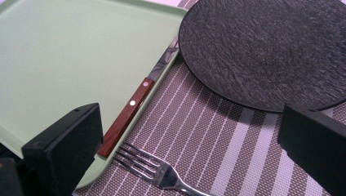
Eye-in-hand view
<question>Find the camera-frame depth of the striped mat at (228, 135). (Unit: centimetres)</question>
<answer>About 17.8 cm.</answer>
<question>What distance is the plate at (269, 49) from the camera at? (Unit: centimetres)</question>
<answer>About 21.1 cm.</answer>
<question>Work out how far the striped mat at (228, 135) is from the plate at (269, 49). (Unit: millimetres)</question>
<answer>About 117 mm.</answer>
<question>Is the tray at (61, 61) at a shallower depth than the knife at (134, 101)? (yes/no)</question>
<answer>No.</answer>
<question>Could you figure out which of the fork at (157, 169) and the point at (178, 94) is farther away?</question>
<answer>The point at (178, 94).</answer>
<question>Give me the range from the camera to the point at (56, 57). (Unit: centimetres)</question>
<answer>About 26.3 cm.</answer>
